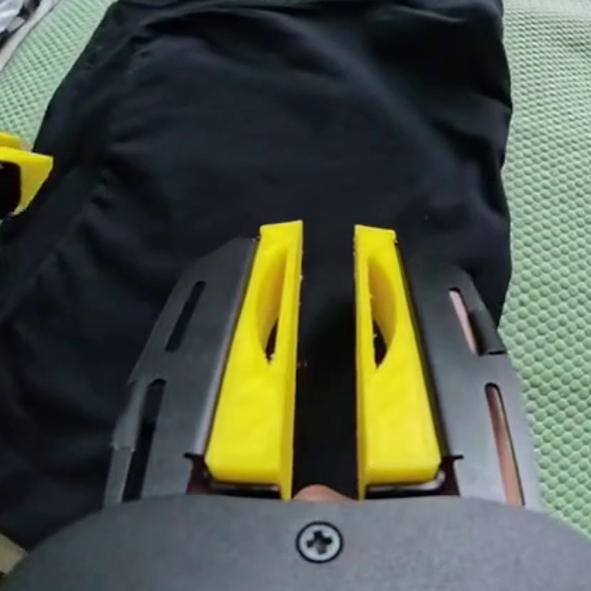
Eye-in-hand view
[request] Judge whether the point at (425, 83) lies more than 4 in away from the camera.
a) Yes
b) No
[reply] a
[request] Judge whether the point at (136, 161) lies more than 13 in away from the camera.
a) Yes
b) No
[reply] b
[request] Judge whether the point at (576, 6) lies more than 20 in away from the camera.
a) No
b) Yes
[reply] a
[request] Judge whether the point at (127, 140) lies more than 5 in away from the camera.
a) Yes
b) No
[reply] a
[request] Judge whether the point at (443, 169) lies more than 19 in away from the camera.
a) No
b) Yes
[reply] a
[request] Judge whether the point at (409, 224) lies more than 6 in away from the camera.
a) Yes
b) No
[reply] a
